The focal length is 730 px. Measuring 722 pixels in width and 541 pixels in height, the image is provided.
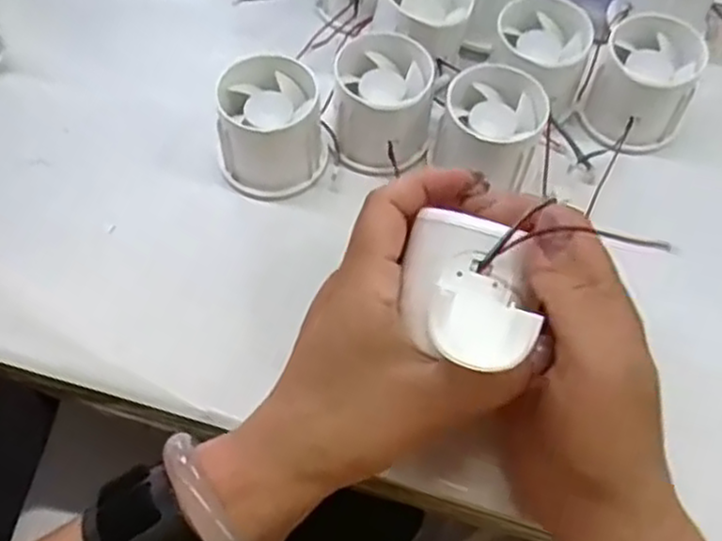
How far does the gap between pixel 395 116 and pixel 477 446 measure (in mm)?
165

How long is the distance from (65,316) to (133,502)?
5.72 inches

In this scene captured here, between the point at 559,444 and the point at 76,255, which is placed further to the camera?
the point at 76,255

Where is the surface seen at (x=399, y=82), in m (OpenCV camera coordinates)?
(0.020, -0.098, 0.382)

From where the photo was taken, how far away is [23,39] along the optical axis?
17.25 inches

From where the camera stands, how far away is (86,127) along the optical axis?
419 mm

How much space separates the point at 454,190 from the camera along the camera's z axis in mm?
300

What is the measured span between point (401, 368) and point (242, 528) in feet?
0.266

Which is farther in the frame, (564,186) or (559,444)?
(564,186)

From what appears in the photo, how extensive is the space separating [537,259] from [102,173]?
25.6 cm

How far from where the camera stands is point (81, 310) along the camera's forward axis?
0.382 meters

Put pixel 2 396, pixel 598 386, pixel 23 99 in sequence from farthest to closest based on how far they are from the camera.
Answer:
pixel 2 396 > pixel 23 99 > pixel 598 386

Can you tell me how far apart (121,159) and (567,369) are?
0.904ft

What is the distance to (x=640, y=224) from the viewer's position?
1.275ft

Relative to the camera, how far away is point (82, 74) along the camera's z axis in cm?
42.7

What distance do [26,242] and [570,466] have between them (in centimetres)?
29.6

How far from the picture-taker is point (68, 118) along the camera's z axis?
0.420 metres

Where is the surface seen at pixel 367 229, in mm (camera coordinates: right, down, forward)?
(2, -16, 288)

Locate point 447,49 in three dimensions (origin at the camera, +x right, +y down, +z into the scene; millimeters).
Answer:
(47, -122, 405)

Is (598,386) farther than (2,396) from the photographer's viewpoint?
No

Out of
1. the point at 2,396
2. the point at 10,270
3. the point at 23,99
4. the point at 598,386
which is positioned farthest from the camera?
the point at 2,396

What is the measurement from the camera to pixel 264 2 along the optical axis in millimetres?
436

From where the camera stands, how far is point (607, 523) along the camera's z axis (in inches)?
10.32
